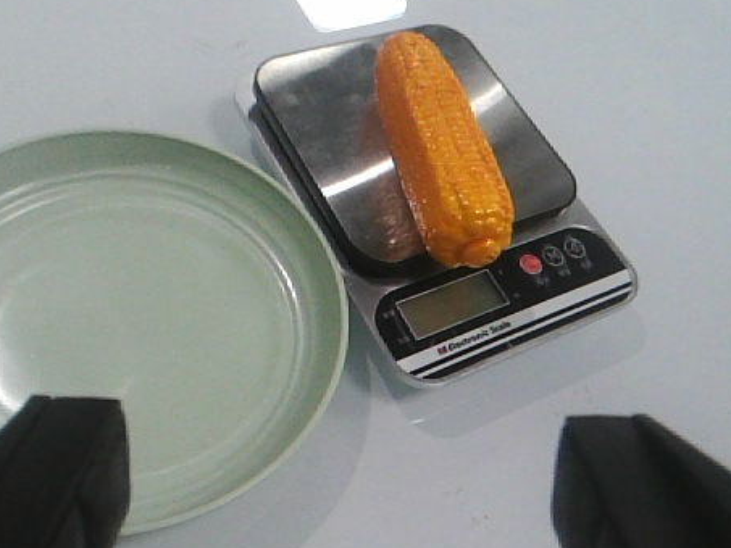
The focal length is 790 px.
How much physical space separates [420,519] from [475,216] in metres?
0.132

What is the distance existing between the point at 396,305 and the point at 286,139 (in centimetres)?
10.1

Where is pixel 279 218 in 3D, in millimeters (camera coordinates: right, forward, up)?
(-42, 384, 27)

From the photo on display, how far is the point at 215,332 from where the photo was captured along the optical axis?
1.180ft

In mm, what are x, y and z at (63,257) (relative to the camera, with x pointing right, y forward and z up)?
(-139, 365, 8)

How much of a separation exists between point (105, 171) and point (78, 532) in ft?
1.069

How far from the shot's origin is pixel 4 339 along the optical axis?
1.109 ft

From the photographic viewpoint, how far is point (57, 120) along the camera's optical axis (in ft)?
1.379

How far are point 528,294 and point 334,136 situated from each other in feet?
0.409

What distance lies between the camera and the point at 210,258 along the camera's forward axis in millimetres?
381

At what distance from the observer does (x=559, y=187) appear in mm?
413

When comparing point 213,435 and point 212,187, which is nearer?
point 213,435

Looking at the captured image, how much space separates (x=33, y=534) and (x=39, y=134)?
372 millimetres

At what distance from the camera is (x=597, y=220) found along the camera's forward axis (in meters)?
0.460

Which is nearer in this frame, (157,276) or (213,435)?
(213,435)

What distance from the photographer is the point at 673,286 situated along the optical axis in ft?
1.455

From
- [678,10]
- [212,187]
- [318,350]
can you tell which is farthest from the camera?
[678,10]

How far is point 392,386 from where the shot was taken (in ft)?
1.221

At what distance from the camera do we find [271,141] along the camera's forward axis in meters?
0.406

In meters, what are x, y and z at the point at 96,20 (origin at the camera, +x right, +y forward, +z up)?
(-0.159, 0.468, 0.150)

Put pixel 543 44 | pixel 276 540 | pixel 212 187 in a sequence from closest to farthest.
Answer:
pixel 276 540 → pixel 212 187 → pixel 543 44

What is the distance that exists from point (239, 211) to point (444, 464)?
0.157 m
